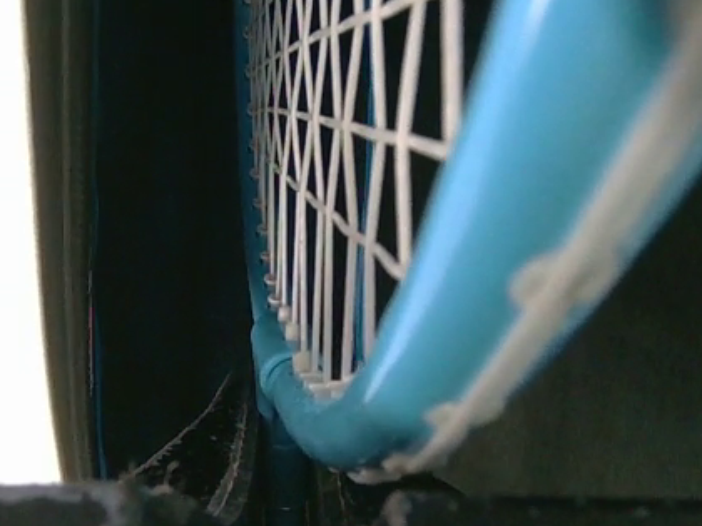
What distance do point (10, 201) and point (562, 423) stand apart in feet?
2.157

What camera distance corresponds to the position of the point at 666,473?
0.202m

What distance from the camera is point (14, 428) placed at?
27.54 inches

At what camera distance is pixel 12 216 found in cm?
69.6

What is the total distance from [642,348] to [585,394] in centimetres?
2.9

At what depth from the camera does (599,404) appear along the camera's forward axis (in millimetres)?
220

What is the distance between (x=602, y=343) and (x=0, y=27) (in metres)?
0.718

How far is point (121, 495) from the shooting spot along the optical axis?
0.033m

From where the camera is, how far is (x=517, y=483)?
0.247 m

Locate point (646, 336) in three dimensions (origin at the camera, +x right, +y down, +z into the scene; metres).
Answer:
(0.088, 0.022, 0.202)

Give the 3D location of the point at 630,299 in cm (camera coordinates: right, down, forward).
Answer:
(8.4, 1.1, 20.4)

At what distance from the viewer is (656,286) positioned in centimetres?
19.6

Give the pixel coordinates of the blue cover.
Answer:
(152, 192)

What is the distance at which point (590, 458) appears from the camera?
0.741 feet

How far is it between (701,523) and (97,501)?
0.031 metres
